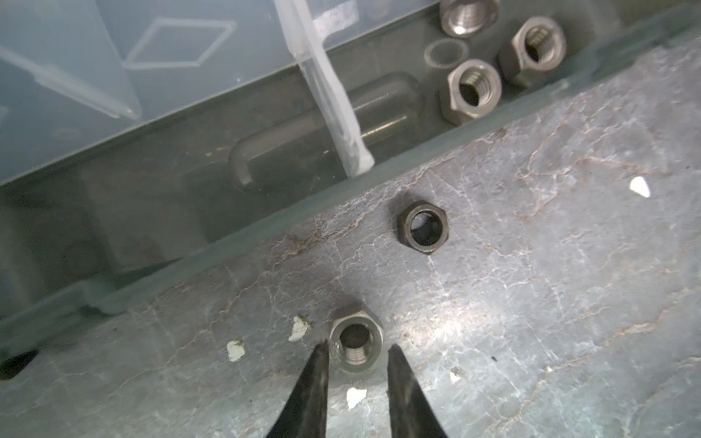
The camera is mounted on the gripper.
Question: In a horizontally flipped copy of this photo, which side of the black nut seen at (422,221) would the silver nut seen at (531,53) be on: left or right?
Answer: Left

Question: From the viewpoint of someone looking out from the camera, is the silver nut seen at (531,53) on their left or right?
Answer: Right

